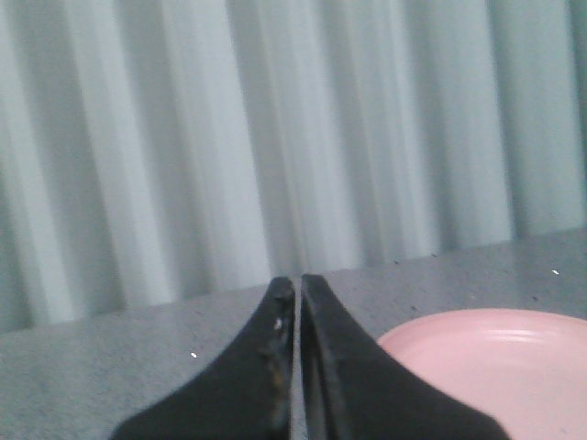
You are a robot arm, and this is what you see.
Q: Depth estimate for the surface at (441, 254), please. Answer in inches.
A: 29.4 in
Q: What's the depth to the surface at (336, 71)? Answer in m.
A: 0.699 m
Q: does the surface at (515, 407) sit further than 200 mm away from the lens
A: yes
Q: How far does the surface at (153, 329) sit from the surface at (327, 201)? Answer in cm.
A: 31.8 cm
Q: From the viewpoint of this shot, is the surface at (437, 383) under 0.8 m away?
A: yes
